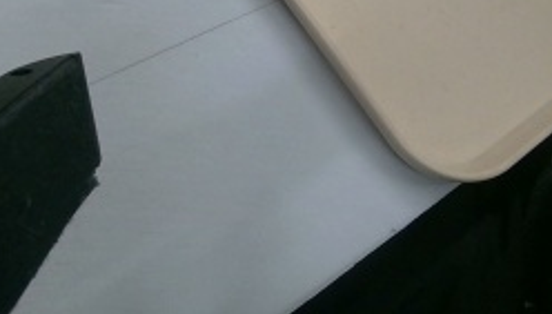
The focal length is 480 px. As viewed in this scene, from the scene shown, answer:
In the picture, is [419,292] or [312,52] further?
[419,292]

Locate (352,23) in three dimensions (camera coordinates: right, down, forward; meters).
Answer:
(0.034, -0.058, 0.205)

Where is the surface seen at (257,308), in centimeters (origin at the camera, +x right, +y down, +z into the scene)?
(-0.6, 5.0, 16.5)

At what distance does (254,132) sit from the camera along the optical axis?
0.18 m

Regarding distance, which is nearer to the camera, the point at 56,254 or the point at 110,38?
the point at 56,254

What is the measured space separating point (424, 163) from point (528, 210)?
0.12 m

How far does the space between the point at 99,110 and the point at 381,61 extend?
0.11 metres

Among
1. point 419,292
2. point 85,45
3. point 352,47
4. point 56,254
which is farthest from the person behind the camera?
point 419,292

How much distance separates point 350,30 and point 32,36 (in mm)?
125

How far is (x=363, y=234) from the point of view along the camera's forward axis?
0.592 feet

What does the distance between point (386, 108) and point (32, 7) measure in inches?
5.61

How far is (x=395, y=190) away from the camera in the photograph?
7.43 inches

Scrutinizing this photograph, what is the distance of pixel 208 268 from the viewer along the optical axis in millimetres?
166

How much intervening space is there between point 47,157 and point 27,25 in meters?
0.12

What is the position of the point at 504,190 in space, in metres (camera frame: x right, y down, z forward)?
(0.128, 0.019, 0.268)

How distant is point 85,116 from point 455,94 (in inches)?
6.45

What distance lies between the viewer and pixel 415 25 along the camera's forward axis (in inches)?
8.34

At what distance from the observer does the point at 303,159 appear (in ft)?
0.61

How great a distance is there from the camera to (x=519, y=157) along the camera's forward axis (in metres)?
0.19

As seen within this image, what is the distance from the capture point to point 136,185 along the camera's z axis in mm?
170

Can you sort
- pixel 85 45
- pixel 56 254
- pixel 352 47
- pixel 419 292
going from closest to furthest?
pixel 56 254 → pixel 85 45 → pixel 352 47 → pixel 419 292

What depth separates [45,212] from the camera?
0.258 ft

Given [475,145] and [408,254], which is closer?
[475,145]
